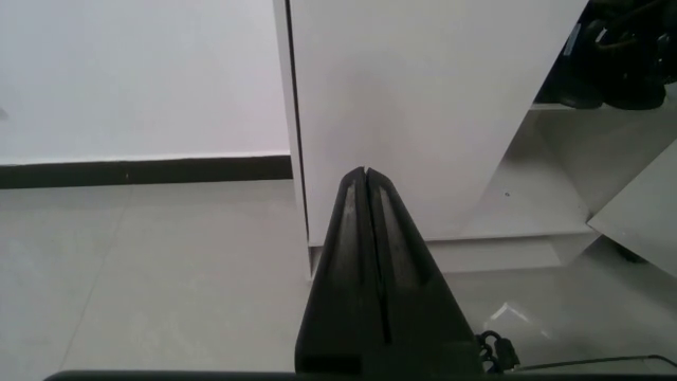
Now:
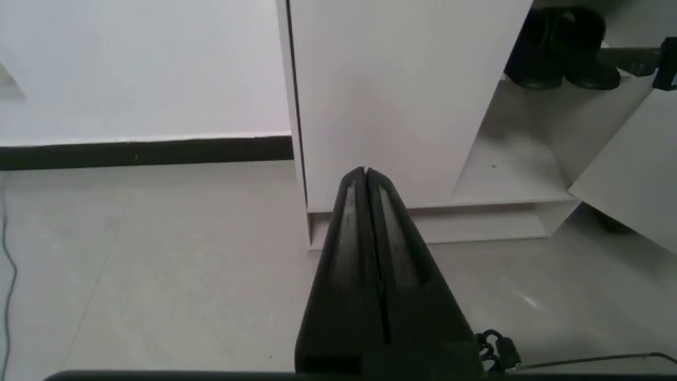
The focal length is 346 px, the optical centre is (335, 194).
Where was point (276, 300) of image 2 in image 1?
[273, 336]
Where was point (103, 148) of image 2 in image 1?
[90, 167]
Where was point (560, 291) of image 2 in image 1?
[576, 328]
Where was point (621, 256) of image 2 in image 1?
[641, 289]
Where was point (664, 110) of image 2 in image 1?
out of view
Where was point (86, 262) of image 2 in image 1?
[69, 292]
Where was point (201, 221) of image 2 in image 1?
[194, 247]
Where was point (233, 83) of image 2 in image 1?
[229, 101]
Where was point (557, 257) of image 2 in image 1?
[573, 290]
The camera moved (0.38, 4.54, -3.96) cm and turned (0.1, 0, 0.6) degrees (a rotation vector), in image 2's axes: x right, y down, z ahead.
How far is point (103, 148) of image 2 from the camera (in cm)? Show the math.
Match in image 1: (90, 167)
Lens distortion: small
With the camera's turn undone = (90, 167) rotated by (-0.1, 0, -0.6) degrees = (90, 170)
Disparity in y = 170 − 148 = 22 px
Pixels from centre = 170 − 194 = -24 px
Depth = (focal length × move down − pixels from centre × move ahead) ÷ disparity = (346 × 4.54 − (-24) × (-3.96)) ÷ 22 = (1570.84 − 95.04) ÷ 22 = 1475.8 ÷ 22 = 67.1 cm
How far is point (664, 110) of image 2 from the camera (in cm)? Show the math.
Match in image 1: out of view, so can't triangulate
Depth by eye ≈ 39.2 cm
